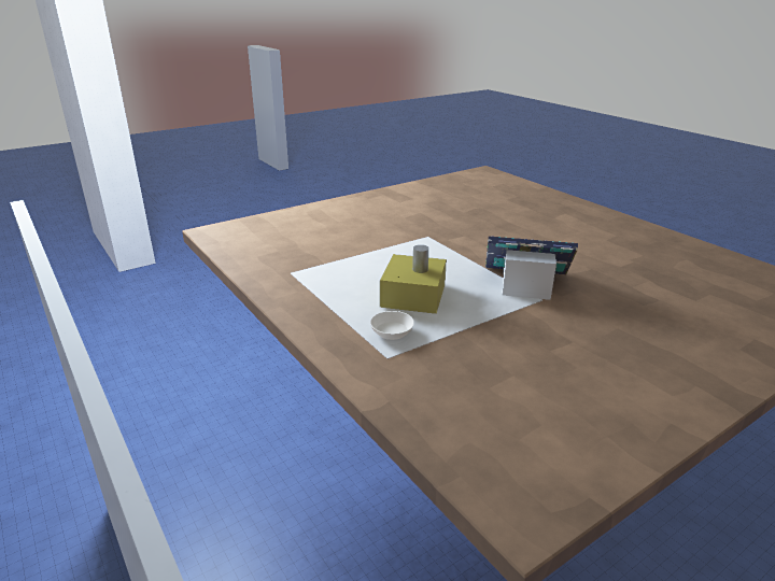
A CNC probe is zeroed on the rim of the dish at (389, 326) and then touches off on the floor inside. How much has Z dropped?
1.5 cm

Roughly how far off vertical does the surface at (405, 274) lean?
90°

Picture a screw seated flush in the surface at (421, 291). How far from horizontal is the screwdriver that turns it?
1°

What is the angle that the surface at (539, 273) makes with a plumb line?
0°

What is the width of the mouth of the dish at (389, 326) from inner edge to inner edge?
6.5 cm

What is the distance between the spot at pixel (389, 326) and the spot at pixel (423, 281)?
9.7 cm

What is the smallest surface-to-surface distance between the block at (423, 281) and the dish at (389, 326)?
3.7 cm

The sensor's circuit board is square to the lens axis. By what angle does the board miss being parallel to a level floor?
62°

